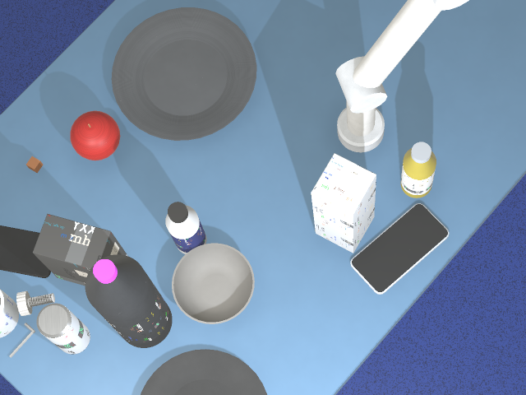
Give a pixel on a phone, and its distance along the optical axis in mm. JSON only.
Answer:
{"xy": [399, 248], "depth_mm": 1785}

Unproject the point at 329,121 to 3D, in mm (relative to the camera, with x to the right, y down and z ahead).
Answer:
(111, -128, 1875)

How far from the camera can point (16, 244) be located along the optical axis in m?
1.838

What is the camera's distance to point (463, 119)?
185.7 centimetres

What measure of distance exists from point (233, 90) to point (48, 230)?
0.414m

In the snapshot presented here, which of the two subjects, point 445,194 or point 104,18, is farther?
point 104,18

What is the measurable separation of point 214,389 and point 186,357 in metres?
0.066

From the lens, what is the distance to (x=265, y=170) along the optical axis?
185.5 centimetres

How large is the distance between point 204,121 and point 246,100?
0.079 m

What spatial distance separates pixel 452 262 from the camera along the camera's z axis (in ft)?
7.938

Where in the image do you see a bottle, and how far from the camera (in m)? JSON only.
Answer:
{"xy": [418, 170], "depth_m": 1.714}

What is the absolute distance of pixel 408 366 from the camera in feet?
7.723

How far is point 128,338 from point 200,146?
359 mm

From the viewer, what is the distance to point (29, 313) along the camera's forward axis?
1.784 meters

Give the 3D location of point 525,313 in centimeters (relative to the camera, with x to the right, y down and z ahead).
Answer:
(55.9, 24.6, 237.1)

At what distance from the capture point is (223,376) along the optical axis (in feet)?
5.709

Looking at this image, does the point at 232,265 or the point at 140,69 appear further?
the point at 140,69

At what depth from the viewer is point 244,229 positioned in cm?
182.5
